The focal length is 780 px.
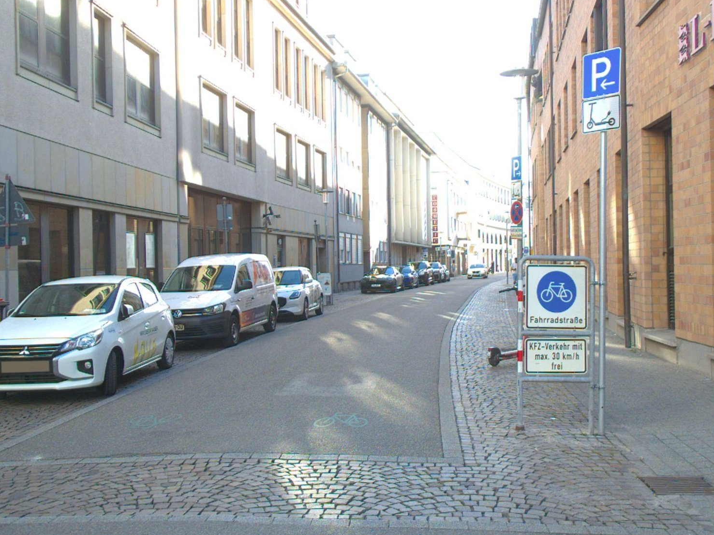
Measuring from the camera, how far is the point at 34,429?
8188 millimetres

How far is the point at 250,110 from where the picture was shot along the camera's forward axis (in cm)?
2918

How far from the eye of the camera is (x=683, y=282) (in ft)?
36.3

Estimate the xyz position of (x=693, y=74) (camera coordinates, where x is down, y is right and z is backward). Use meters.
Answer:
(-2.49, 4.56, -10.49)

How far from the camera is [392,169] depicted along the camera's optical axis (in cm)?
5883

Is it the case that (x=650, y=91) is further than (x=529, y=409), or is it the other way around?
(x=650, y=91)

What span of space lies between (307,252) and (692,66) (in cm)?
2817

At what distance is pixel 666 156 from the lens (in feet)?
41.8

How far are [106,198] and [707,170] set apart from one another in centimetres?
1294

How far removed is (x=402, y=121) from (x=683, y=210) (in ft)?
166

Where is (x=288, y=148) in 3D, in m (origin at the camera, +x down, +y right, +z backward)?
(-5.04, -3.06, -34.67)

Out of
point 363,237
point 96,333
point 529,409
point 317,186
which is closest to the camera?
point 529,409

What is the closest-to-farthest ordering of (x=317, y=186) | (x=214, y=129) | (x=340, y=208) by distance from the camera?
(x=214, y=129) < (x=317, y=186) < (x=340, y=208)

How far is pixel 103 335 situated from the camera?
32.2 ft

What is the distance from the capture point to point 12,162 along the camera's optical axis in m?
14.1

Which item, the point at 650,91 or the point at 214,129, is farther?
the point at 214,129

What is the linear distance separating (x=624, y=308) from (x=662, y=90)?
5.29m

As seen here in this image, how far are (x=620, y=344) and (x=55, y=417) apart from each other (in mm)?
9598

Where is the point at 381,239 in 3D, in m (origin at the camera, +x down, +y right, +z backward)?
(-1.91, 1.77, -55.71)

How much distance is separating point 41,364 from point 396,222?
53597 millimetres

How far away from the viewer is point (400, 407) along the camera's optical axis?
862cm

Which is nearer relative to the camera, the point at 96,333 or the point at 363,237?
the point at 96,333

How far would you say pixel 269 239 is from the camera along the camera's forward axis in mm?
31452
